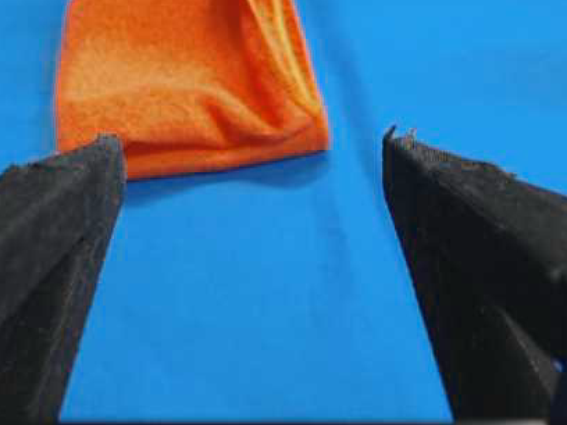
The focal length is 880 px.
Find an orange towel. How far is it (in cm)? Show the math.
Location: (198, 75)
Edges: (56, 98), (306, 48)
Size in pixels = √((306 − 56)² + (98 − 48)²) = 255 px
True size ≈ 14.0 cm
Distance from the camera = focal length × true size / size in pixels = 880 × 14.0 / 255 = 48.3 cm
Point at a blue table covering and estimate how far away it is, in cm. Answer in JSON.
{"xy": [487, 10], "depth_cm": 54.8}
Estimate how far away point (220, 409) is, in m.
0.35
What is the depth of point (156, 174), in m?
0.45
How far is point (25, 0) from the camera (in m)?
0.59
